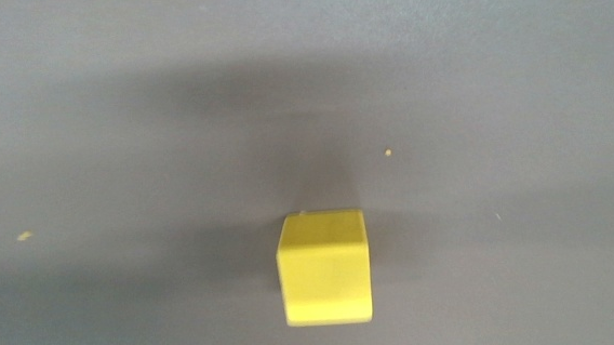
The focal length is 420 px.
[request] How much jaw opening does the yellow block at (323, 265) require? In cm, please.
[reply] approximately 4.9cm
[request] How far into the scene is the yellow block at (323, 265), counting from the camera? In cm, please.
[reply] approximately 22.5cm
